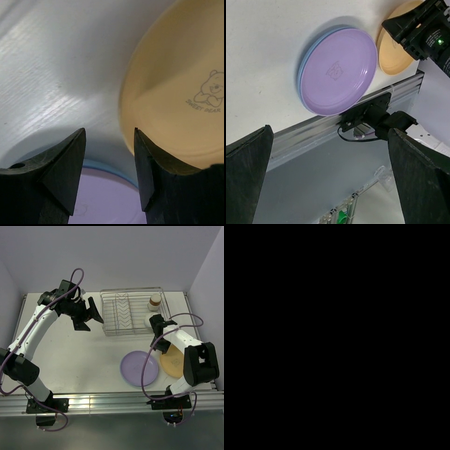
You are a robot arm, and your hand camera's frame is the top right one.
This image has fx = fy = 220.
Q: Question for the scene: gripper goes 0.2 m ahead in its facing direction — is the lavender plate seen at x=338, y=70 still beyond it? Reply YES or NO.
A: YES.
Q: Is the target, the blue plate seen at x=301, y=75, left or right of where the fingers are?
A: left
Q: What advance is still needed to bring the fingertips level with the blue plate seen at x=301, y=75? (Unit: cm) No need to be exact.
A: 22
